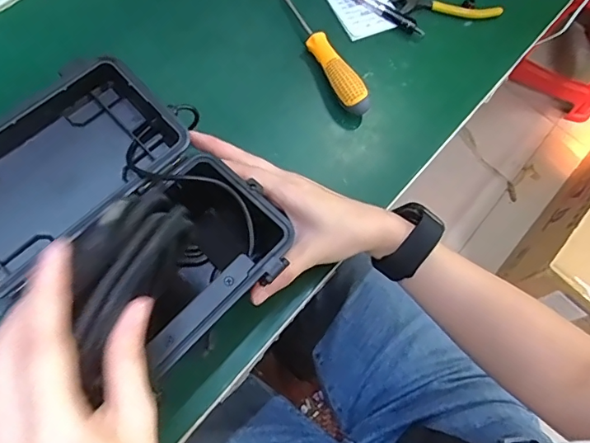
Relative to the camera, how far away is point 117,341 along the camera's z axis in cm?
25.1

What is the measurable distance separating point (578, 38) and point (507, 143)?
0.442m

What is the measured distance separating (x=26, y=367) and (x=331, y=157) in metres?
0.323

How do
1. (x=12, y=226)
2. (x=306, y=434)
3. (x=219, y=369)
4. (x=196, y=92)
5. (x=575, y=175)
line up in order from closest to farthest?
(x=12, y=226)
(x=219, y=369)
(x=196, y=92)
(x=306, y=434)
(x=575, y=175)

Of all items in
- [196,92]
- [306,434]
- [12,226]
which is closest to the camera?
[12,226]

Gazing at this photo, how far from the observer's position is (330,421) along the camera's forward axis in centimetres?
62.9

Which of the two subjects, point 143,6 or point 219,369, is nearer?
point 219,369

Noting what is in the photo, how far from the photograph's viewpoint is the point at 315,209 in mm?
385

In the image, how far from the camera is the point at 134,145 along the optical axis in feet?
1.257

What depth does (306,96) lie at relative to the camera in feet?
1.585

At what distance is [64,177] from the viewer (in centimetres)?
37.4

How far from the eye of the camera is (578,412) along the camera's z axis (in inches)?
15.36

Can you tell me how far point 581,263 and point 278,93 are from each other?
734mm

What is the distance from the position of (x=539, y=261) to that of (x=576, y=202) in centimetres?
16.1

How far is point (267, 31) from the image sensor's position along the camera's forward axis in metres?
0.505

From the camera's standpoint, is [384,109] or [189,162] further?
[384,109]

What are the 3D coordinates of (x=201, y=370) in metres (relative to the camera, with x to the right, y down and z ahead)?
(-0.074, 0.116, 0.408)

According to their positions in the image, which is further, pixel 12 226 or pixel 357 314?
pixel 357 314

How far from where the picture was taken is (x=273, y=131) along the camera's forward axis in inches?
18.75

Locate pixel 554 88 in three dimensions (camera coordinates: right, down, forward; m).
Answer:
(0.641, -0.331, 1.221)

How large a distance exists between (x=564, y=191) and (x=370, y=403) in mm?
865

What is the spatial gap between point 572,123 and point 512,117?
14.5 centimetres

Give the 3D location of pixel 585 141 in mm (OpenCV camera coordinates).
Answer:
(747, -209, 1286)
